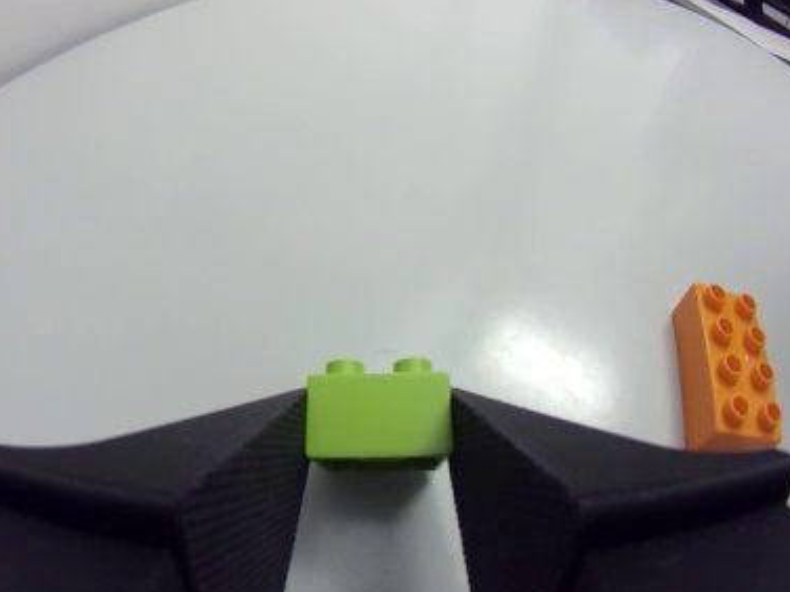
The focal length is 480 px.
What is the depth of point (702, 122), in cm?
29.3
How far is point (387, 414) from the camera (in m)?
0.102
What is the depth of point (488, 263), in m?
0.179
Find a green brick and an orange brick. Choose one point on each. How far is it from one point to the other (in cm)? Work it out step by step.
Green brick: pixel (381, 420), depth ≈ 10.1 cm
Orange brick: pixel (730, 410), depth ≈ 11.2 cm
Gap across the image ≈ 10.8 cm
Depth gap = 11.2 − 10.1 = 1.1 cm
Straight-line distance = √(gap across the image² + depth gap²) = √(10.8² + 1.1²) = 10.9 cm
